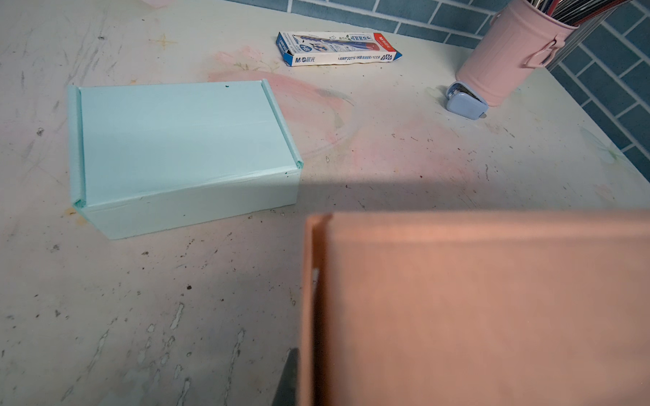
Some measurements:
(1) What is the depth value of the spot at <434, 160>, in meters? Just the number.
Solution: 0.330
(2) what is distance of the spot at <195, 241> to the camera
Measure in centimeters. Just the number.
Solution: 18.7
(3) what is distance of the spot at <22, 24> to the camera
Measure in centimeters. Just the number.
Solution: 24.5
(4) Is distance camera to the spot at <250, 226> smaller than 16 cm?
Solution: no
